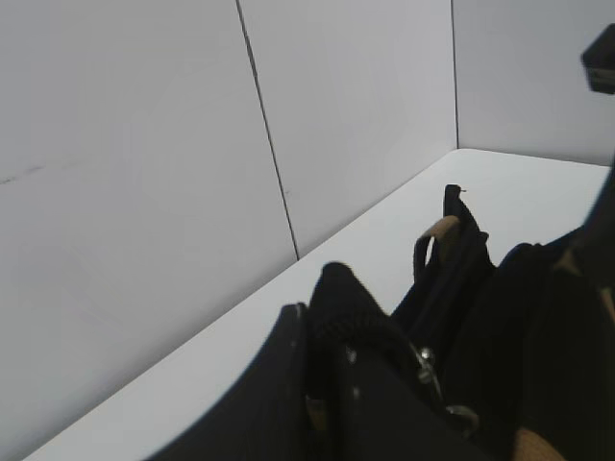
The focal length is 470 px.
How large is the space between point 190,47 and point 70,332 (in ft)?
0.890

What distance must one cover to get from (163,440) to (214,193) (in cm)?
22.8

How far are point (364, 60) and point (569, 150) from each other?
0.337 meters

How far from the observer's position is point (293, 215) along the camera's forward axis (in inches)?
22.67

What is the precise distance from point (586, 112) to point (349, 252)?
380 millimetres

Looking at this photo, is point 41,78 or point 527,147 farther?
point 527,147

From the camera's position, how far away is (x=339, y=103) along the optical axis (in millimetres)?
581

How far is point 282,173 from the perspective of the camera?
54.3 centimetres

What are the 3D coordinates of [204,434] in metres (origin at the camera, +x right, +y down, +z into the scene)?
(-0.014, 0.030, 0.066)

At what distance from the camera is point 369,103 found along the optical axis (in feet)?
2.040

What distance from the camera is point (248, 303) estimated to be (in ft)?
1.758

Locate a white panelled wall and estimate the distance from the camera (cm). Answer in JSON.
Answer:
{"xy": [145, 144], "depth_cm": 41.7}

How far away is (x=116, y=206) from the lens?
414mm

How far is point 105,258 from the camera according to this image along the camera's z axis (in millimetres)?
418

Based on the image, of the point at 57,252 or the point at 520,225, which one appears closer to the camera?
the point at 57,252

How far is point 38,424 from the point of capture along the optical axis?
41.3 centimetres

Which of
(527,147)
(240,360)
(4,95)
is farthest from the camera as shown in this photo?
(527,147)

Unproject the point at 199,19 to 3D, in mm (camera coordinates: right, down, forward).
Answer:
(-96, -173, 422)
